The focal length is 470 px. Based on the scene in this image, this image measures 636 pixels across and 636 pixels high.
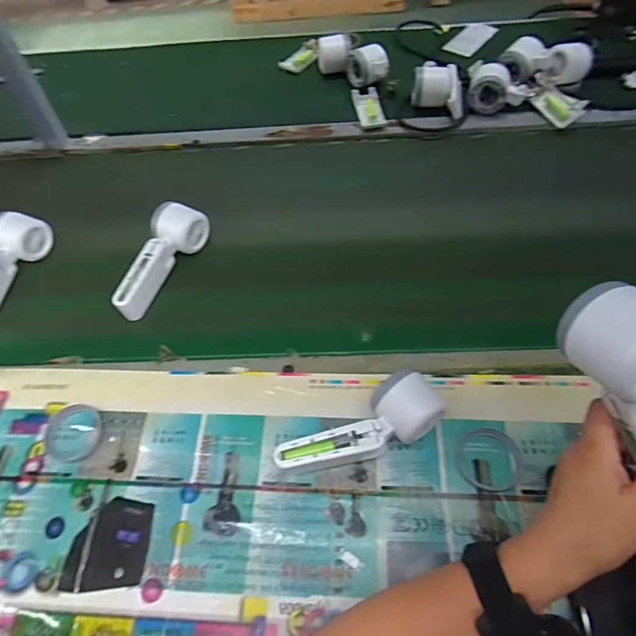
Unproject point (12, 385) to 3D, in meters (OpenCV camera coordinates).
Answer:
(-0.349, 0.077, 0.538)

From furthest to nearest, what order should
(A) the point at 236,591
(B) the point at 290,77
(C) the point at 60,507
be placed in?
(B) the point at 290,77, (C) the point at 60,507, (A) the point at 236,591

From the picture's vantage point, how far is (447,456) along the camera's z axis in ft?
1.50

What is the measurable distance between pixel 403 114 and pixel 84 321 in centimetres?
59.0

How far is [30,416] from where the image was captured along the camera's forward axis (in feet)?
1.71

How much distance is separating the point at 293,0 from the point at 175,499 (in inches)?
101.65

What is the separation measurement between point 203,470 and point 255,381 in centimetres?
10.6

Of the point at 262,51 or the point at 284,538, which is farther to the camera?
the point at 262,51

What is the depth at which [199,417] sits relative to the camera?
50.0 centimetres

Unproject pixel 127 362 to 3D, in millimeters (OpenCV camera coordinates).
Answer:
(-221, 52, 545)

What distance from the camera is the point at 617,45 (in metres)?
0.84

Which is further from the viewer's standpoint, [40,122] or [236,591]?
[40,122]

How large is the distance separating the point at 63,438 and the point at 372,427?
325 mm

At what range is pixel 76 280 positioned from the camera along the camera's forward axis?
0.68 m

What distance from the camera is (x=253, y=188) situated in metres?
0.71

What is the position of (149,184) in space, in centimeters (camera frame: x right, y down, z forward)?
(-26.3, -20.9, 73.5)

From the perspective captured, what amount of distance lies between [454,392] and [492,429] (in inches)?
2.30

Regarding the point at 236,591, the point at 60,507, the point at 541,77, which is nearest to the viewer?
the point at 236,591

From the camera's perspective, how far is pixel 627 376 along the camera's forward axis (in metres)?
0.26

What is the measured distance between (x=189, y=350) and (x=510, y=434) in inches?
18.52

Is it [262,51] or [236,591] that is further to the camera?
[262,51]

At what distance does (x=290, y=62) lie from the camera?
875mm

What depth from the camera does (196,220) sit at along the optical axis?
2.038ft
